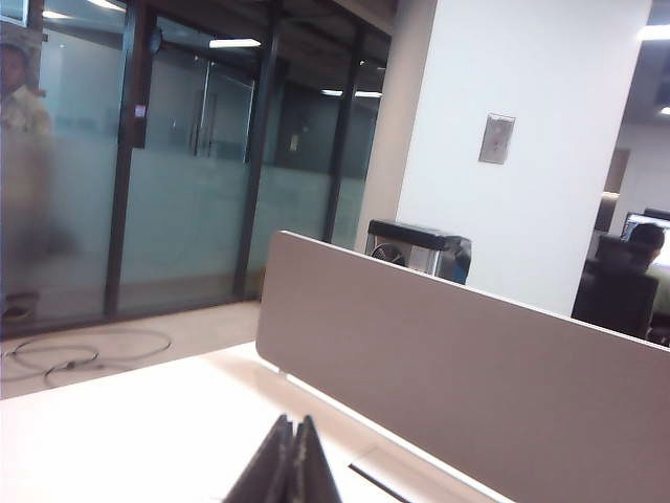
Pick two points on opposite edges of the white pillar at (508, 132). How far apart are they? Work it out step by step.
True span ≈ 89.1 cm
Edge pixels: (416, 109), (610, 158)
Span in pixels = √((610 - 416)² + (158 - 109)²) = 200 px
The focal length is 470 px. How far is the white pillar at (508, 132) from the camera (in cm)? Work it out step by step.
Depth = focal length × true span / span in pixels = 470 × 89.1 / 200 = 209.4 cm
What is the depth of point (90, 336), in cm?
290.5
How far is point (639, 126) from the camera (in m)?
4.094
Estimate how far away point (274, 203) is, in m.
4.131
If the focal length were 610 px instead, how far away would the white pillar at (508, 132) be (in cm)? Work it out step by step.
Depth = focal length × true span / span in pixels = 610 × 89.1 / 200 = 271.8 cm
